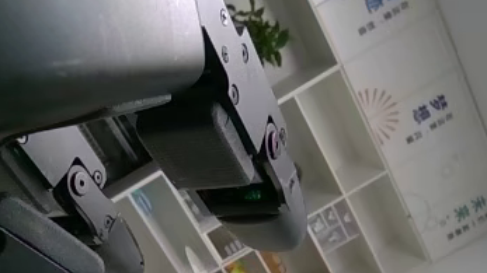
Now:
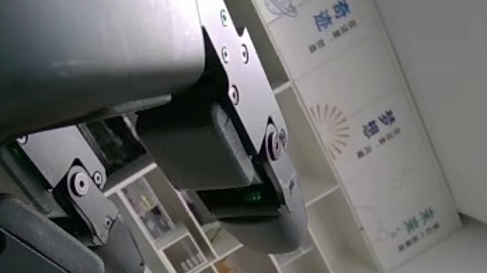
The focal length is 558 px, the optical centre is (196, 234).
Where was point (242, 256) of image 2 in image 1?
hidden
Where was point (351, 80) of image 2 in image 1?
[402, 63]
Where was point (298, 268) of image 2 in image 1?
[343, 255]
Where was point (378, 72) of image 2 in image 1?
[430, 54]
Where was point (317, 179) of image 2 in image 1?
[364, 166]
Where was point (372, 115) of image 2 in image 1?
[423, 100]
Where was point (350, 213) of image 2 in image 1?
[397, 200]
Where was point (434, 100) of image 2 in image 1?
out of view
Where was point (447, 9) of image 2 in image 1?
out of view
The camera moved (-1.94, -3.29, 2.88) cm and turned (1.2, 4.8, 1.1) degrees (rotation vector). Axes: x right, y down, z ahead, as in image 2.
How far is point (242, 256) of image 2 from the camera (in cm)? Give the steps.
In image 1: hidden, so can't triangulate
Estimated depth ~ 405.7 cm
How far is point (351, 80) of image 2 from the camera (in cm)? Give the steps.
In image 1: (402, 63)
Lens distortion: small
With the camera's turn undone = (402, 63) rotated by (-1.2, -4.8, -1.1) degrees = (346, 77)
Parallax in x = 346 - 351 = -5 px, too small to triangulate
Estimated depth ~ 346.9 cm
